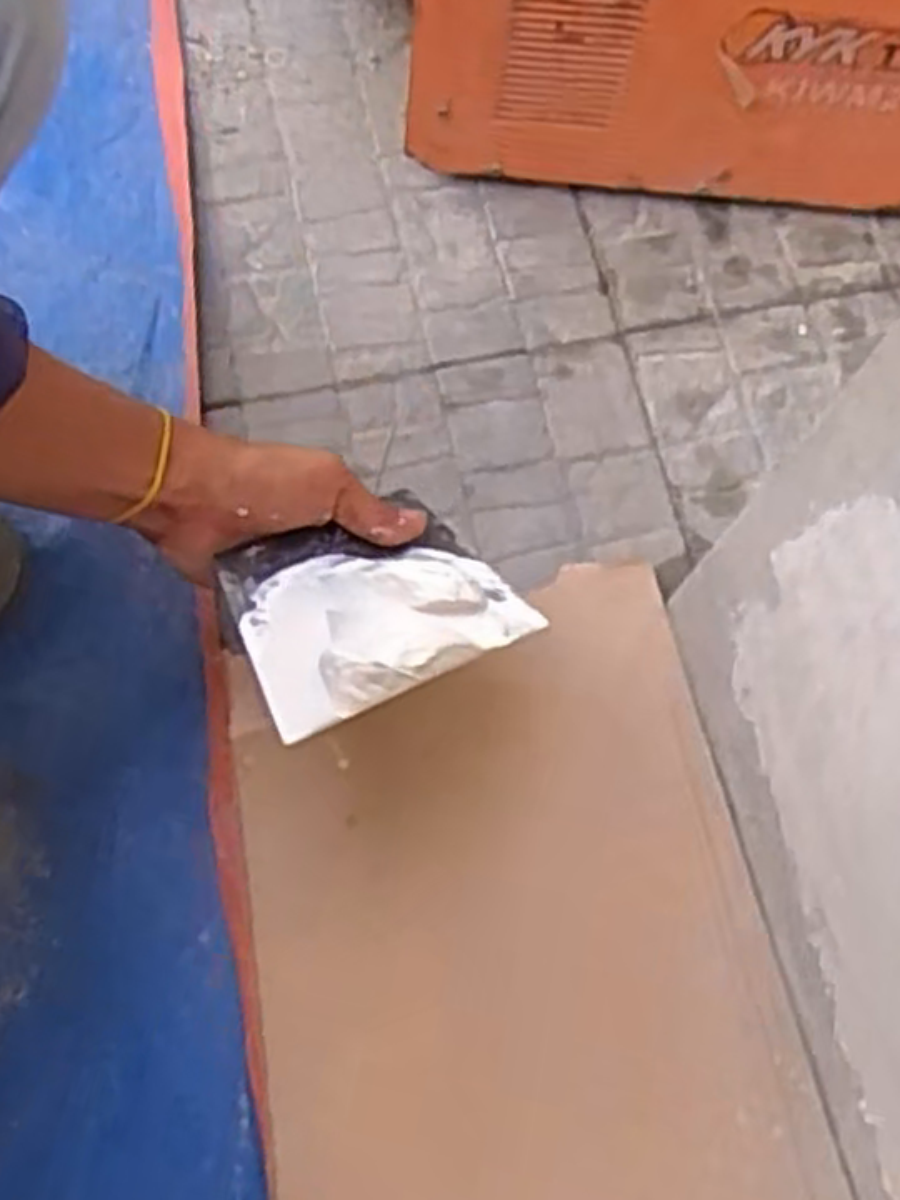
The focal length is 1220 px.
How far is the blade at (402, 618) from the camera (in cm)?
56.7
